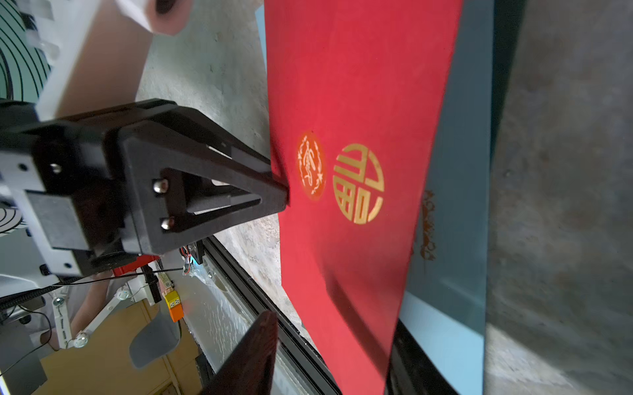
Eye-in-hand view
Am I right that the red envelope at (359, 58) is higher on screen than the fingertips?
yes
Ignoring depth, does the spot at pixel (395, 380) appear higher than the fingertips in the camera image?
no
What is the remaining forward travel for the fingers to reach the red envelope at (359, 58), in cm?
1.9 cm
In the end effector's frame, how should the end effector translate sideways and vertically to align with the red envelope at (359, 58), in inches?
0.4 in to the right, 3.7 in up
